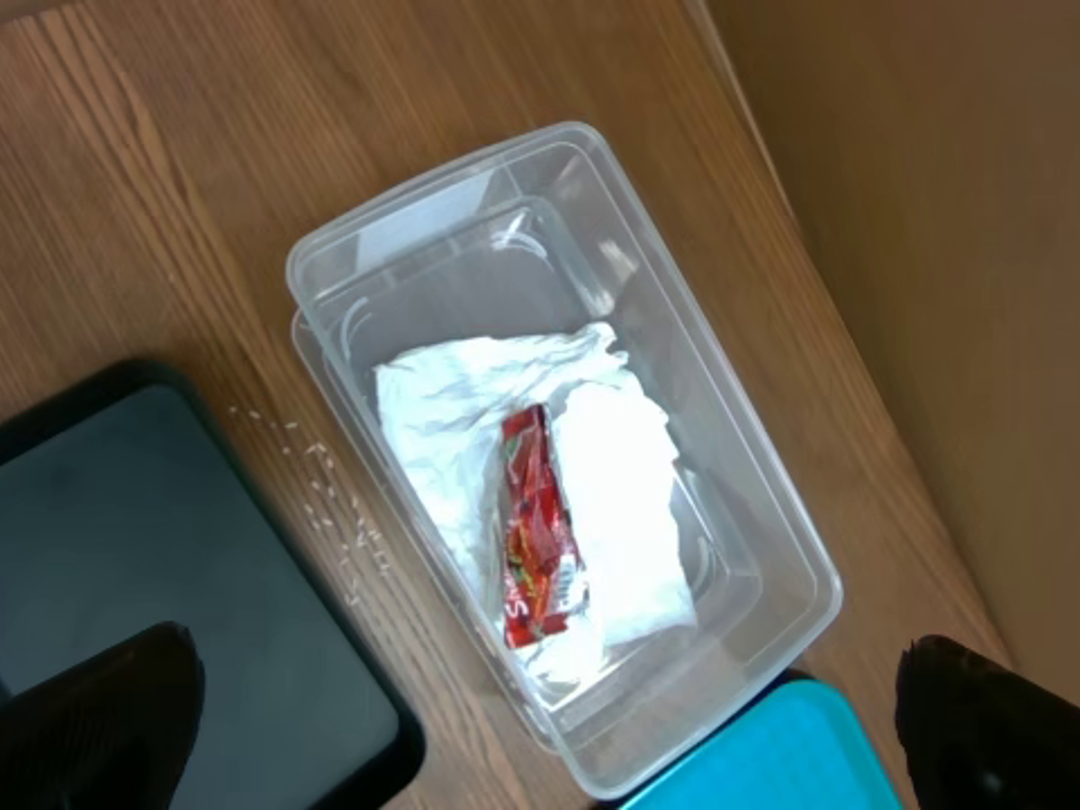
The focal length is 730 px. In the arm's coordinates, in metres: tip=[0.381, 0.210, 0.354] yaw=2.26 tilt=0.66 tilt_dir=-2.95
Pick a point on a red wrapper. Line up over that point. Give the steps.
Red wrapper: pixel (543, 572)
Going straight down, the gripper lands at: (341, 528)
Offset right in the picture ≈ 0.107 m
Offset up in the picture ≈ -0.022 m
Picture right, in the arm's axes = (cos(yaw), sin(yaw)) = (cos(2.26), sin(2.26)) = (-0.636, 0.772)
Picture up, in the arm's axes = (-sin(yaw), cos(yaw)) = (-0.772, -0.636)
Move = offset right · picture right + offset up · picture up = 0.107 · (-0.636, 0.772) + (-0.022) · (-0.772, -0.636) = (-0.051, 0.097) m
Target = tip + move = (0.381, 0.210) + (-0.051, 0.097) = (0.330, 0.307) m
Distance to move = √((-0.051)² + 0.097²) = 0.110 m
Lined up before the move (within 0.02 m)? 0.110 ≥ 0.02, so no
